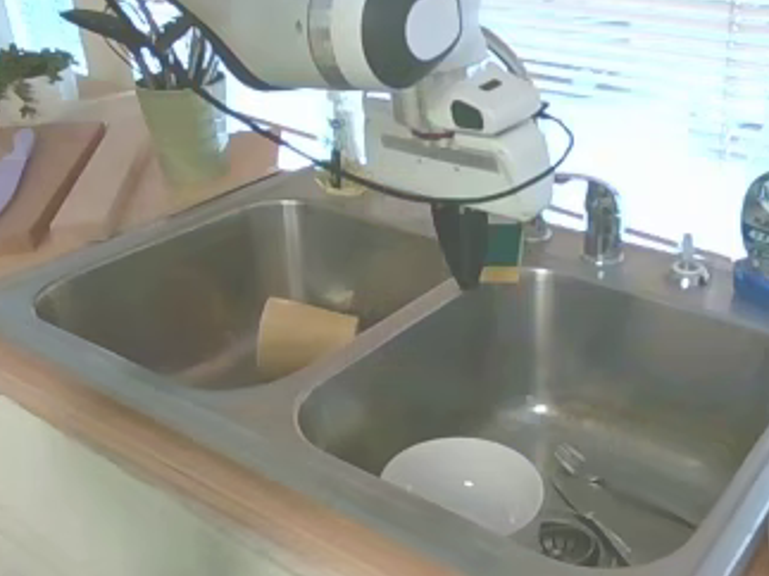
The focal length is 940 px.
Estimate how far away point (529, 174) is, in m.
0.75
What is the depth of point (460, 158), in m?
0.79
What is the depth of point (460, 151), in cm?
78.8
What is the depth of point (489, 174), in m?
0.77
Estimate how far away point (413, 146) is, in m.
0.83
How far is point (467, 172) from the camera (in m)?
0.79
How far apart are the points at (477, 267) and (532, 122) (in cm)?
16.4
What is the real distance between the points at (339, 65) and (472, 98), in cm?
12.1
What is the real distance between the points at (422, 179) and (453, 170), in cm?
4.5
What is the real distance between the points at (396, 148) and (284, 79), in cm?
15.9
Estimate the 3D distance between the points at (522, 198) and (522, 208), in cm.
1.0
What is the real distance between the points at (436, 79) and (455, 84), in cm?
1.6
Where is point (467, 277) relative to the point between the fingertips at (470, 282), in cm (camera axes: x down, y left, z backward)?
-0.5, 0.2, 1.9
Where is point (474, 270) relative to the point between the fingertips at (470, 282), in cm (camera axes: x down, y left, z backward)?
-1.2, -0.5, 1.8
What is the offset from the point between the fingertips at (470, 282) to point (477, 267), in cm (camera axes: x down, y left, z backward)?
-1.4, -0.7, 1.6
